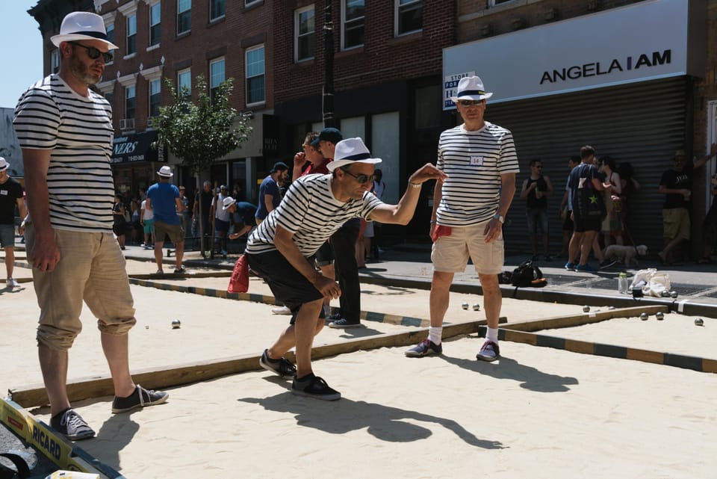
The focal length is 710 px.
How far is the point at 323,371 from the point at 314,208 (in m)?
1.45

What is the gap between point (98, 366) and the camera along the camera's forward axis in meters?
5.34

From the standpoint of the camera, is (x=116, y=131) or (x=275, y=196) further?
(x=116, y=131)

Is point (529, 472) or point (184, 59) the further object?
point (184, 59)

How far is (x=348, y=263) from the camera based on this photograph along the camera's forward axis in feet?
23.1

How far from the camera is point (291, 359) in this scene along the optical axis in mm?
5305

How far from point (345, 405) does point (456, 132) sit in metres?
2.57

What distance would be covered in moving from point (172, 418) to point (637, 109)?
11.9 meters

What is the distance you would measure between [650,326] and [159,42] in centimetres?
2548

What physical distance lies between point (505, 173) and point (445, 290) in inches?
41.7

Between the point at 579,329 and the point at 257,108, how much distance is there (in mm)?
18346

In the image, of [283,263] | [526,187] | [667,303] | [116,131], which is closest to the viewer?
[283,263]

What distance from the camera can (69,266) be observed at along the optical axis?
3736 mm

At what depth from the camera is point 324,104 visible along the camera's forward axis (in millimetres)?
13094

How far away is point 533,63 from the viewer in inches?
583

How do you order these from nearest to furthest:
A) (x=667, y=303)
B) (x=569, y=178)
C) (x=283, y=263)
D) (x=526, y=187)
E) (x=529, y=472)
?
(x=529, y=472) → (x=283, y=263) → (x=667, y=303) → (x=569, y=178) → (x=526, y=187)

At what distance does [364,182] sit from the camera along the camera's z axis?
4.28m

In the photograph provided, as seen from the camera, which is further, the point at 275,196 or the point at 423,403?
the point at 275,196

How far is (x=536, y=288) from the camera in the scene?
9.98 meters

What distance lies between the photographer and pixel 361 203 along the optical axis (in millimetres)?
4637

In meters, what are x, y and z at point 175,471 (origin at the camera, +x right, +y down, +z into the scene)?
(-0.83, 1.06, 3.23)

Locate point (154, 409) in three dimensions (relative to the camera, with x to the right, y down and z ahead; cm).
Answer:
(-122, 102, 425)

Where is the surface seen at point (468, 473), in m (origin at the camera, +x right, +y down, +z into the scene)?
(0.50, 1.05, 3.19)
